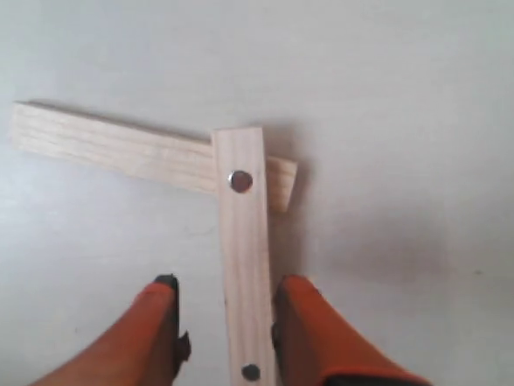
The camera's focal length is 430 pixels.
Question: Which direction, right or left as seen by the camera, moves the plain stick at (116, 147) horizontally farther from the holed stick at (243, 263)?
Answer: Left

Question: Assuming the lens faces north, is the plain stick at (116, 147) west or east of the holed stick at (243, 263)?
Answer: West

